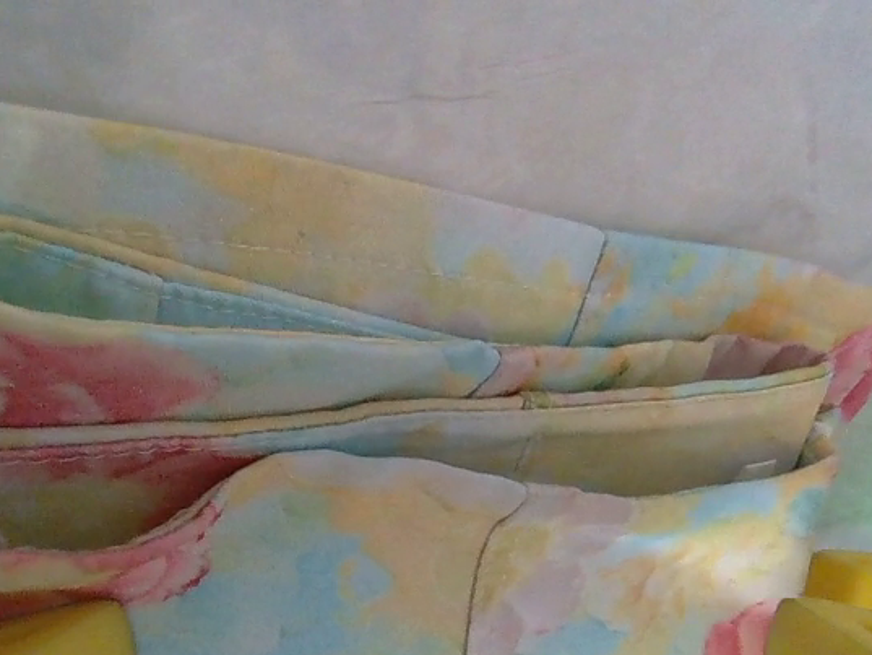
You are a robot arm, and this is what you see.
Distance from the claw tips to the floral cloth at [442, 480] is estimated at 2 cm.
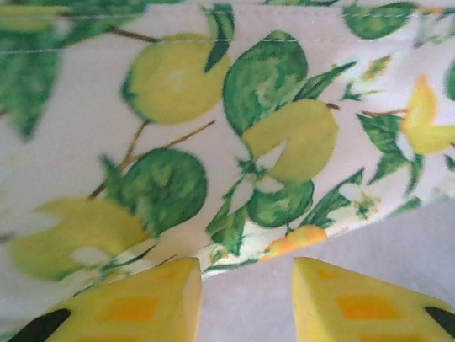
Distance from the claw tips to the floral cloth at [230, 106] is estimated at 5 cm.
